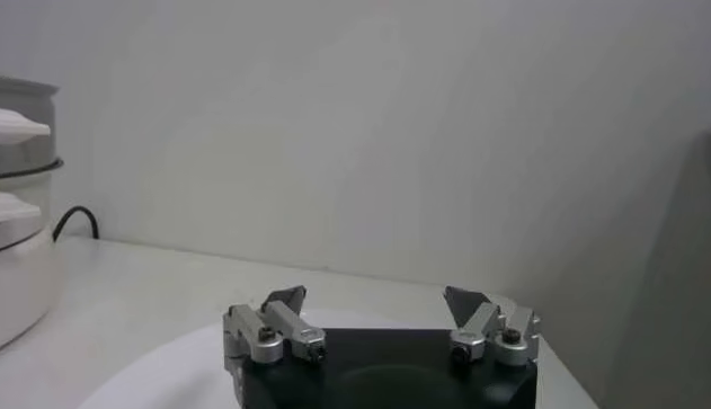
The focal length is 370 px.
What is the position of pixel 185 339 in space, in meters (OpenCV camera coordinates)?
(-0.148, 0.118, 0.320)

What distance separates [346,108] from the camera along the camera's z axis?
52.4cm

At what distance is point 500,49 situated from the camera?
0.50 meters

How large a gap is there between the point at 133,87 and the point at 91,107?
0.07 meters

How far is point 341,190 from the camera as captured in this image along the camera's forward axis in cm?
54.6

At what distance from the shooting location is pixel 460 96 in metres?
0.51

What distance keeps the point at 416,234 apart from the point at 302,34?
0.33 m

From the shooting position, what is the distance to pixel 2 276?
29.2 cm

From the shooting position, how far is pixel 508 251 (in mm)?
547

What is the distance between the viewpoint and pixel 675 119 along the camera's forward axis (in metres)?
0.50

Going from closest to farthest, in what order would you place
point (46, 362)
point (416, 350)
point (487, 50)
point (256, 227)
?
point (416, 350) < point (46, 362) < point (487, 50) < point (256, 227)

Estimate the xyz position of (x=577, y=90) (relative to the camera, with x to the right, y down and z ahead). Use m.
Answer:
(0.304, -0.155, 0.499)

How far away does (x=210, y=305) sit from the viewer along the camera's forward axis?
1.395 ft

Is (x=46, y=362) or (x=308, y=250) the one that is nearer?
(x=46, y=362)

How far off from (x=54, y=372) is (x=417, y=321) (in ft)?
1.16

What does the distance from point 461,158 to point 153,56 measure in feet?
1.53

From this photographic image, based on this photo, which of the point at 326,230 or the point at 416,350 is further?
the point at 326,230

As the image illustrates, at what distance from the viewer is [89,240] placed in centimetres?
56.8

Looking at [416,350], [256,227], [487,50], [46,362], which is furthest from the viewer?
[256,227]

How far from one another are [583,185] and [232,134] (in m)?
0.51

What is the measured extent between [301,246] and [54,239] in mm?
354

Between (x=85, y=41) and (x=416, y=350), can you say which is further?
(x=85, y=41)

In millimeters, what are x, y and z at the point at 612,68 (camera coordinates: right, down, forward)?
(347, -184, 491)
